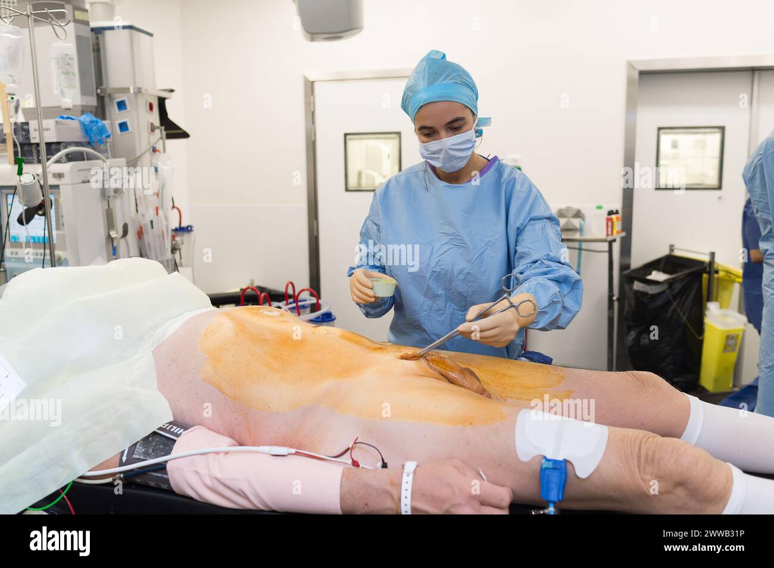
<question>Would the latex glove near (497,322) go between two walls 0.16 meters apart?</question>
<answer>Yes.</answer>
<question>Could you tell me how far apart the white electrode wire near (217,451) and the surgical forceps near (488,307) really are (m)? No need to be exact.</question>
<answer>0.6 meters.</answer>
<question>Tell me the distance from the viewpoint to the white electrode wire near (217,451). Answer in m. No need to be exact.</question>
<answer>1.8 meters.</answer>
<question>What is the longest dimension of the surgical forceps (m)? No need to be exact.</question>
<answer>0.3 meters.</answer>
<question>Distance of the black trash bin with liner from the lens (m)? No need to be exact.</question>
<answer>3.5 meters.</answer>
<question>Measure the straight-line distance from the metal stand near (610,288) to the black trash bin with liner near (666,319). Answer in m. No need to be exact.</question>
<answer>0.3 meters.</answer>
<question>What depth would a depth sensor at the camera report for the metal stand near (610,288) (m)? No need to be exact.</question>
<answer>3.7 meters.</answer>
